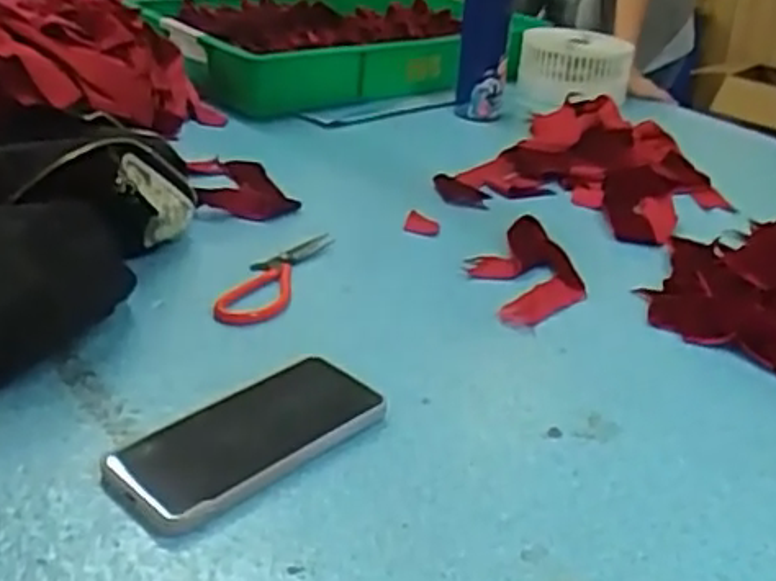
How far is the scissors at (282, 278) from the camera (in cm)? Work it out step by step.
Edges: (228, 325), (326, 234)
Physical size across the line of sight ≈ 11.2 cm
Size in the image = √((326 − 228)² + (325 − 234)²) = 134 px
Focal length ≈ 920 px
Distance = focal length × physical size / size in the image = 920 × 11.2 / 134 = 76.9 cm
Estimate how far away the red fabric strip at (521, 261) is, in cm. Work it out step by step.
Edges: (517, 218), (578, 302)
Physical size across the line of sight ≈ 9.2 cm
Size in the image = √((578 − 517)² + (302 − 218)²) = 104 px
Distance = focal length × physical size / size in the image = 920 × 9.2 / 104 = 81.4 cm
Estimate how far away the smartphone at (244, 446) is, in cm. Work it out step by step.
Edges: (120, 505), (368, 385)
Physical size across the line of sight ≈ 17.1 cm
Size in the image = √((368 − 120)² + (505 − 385)²) = 276 px
Distance = focal length × physical size / size in the image = 920 × 17.1 / 276 = 57.0 cm
